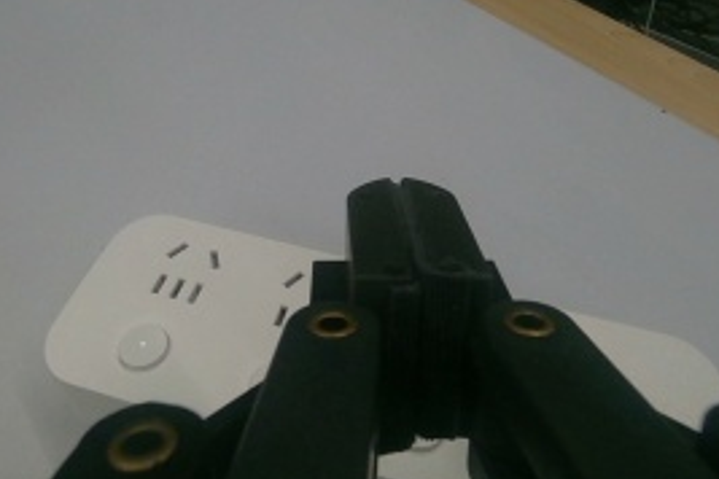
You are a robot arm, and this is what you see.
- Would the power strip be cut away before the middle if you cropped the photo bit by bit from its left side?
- Yes.
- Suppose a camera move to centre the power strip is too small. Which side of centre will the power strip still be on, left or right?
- Left.
